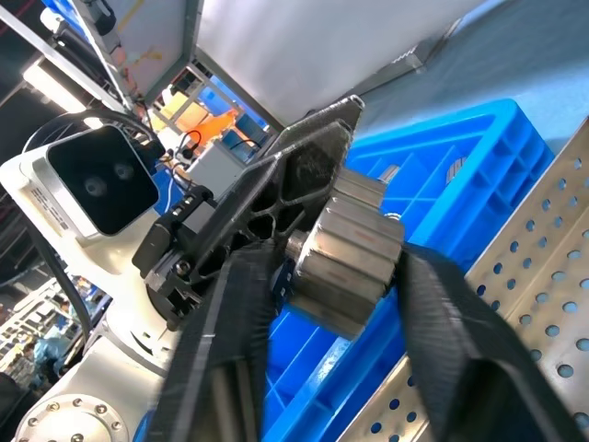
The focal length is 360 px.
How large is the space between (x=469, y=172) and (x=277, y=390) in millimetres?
185

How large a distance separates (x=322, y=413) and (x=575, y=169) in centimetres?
18.7

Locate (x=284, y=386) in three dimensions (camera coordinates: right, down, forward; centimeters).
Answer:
(-0.3, 11.1, 24.6)

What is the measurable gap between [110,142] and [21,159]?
3.2cm

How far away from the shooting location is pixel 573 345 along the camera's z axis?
0.532ft

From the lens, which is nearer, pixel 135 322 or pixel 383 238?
pixel 383 238

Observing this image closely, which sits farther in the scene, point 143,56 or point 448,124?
point 143,56

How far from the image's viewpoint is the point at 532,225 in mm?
194

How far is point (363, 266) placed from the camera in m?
0.086

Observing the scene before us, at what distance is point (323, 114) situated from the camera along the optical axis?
111mm

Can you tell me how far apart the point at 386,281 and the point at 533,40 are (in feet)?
1.453

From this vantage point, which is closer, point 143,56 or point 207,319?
point 207,319

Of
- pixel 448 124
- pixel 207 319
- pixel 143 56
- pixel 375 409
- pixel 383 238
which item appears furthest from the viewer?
pixel 143 56

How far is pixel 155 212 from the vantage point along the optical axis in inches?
6.55

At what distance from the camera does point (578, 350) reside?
0.522 feet

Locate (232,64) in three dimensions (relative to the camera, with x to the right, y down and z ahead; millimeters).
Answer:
(-181, -508, 1151)

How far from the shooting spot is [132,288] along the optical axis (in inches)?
5.72

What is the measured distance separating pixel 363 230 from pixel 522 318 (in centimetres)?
14.7

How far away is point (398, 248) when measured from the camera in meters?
0.088

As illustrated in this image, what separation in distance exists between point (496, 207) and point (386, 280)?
15.8cm

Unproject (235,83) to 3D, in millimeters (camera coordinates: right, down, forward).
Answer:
(-182, -474, 1217)

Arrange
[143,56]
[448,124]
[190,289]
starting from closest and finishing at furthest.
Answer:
1. [190,289]
2. [448,124]
3. [143,56]

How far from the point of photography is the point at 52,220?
136mm
